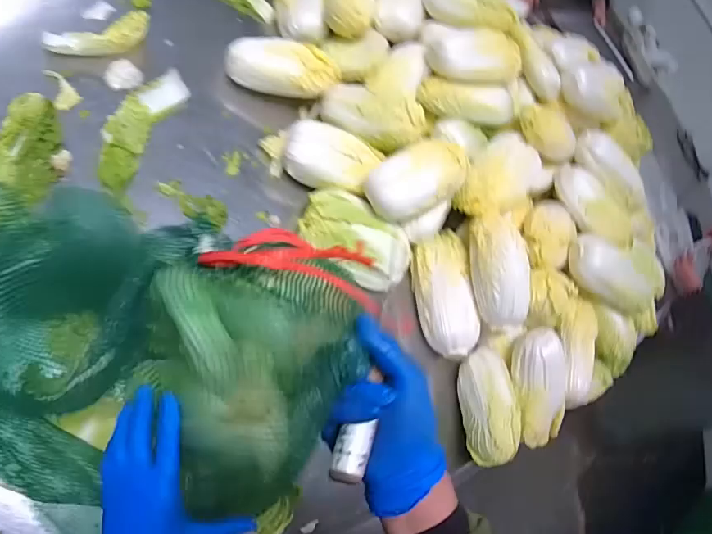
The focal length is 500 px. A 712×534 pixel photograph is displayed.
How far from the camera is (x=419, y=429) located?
1.170ft

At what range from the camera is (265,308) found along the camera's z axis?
0.440 m

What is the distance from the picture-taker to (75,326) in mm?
510

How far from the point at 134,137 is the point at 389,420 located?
1.780 ft

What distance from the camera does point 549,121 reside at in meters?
0.789

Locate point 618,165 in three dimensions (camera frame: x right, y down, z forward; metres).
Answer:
(0.523, -0.188, 0.859)

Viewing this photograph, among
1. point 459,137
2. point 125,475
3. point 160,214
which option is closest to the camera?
point 125,475

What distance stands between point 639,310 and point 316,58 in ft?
2.255

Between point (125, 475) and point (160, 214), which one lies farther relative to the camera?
point (160, 214)

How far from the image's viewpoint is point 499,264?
2.403 ft

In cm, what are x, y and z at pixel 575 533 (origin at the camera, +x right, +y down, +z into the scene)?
(115.0, 117.6, 198.9)

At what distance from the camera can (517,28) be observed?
858 mm

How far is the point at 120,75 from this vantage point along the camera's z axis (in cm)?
69.1

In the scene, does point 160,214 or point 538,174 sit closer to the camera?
point 160,214

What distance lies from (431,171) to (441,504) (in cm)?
47.8

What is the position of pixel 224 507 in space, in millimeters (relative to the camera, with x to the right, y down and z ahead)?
(-104, 213, 398)

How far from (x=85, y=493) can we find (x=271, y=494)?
231 millimetres

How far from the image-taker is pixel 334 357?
0.353m

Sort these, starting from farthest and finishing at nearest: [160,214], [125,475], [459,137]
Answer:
[459,137] → [160,214] → [125,475]

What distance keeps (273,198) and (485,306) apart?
0.359m

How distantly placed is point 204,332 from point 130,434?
126 mm

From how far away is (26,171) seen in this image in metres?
0.570

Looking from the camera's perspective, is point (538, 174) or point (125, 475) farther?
point (538, 174)
